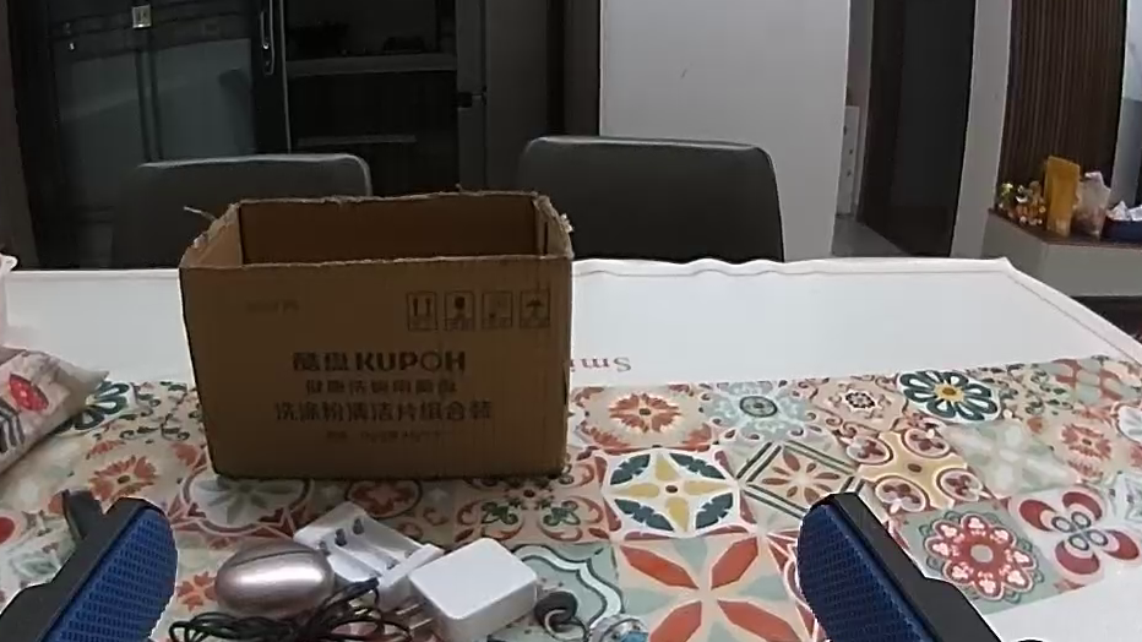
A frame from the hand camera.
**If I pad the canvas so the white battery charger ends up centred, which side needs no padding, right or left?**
Right

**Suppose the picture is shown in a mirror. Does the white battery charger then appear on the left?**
No

